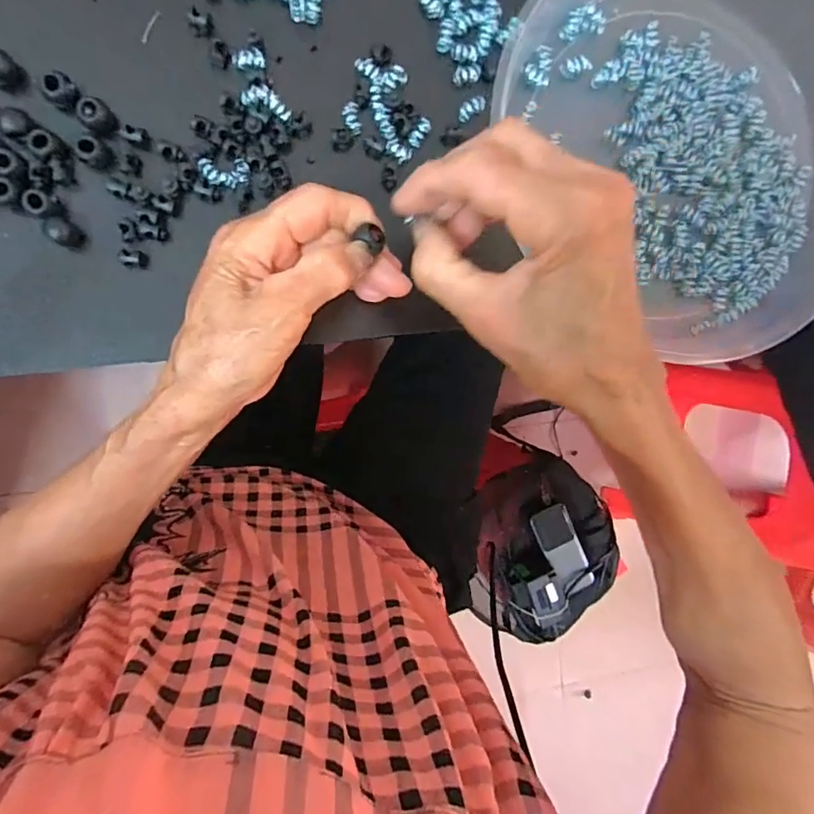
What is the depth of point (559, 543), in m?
0.71
